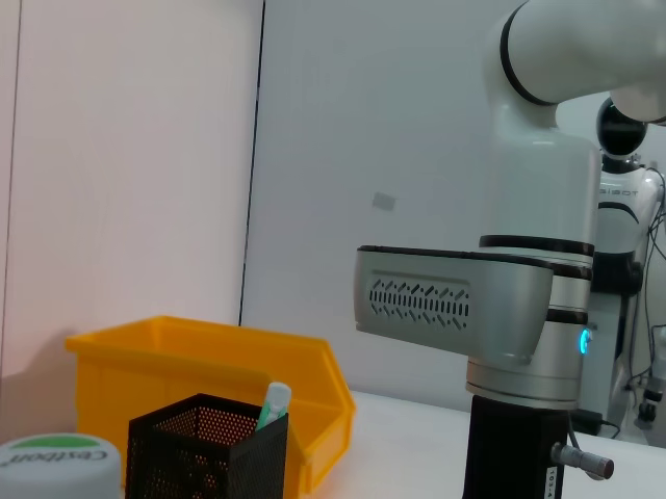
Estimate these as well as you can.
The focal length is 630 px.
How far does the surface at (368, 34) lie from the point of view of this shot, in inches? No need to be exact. approx. 34in
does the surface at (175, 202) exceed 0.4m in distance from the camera yes
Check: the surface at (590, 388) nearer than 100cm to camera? no
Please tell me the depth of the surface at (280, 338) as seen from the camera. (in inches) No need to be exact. approx. 24in
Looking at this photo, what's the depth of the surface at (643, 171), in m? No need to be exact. approx. 2.24m
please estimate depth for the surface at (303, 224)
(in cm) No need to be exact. approx. 89cm
